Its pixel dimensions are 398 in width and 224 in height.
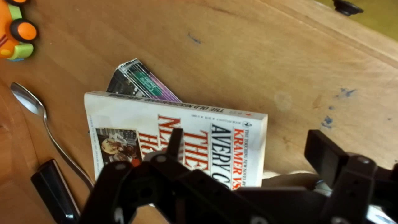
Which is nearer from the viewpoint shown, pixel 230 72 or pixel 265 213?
pixel 265 213

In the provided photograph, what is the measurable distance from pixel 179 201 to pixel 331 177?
8.9cm

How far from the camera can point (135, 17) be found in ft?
0.740

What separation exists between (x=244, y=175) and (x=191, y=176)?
8.7 cm

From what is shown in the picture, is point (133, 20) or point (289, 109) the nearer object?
point (289, 109)

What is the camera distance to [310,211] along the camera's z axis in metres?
0.084

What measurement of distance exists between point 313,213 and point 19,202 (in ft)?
1.844

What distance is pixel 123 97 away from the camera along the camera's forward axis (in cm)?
21.0

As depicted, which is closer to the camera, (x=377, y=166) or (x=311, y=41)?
(x=377, y=166)

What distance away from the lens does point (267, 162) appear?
0.688 ft

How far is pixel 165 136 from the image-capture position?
0.634ft

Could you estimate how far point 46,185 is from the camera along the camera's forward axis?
0.378 m

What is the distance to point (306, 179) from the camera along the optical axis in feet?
0.647

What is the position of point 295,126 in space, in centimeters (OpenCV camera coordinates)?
(7.8, 1.1, 18.7)

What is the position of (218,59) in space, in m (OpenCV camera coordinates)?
(0.016, -0.047, 0.199)

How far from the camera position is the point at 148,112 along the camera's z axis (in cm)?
19.3

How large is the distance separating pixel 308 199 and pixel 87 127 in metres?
0.309
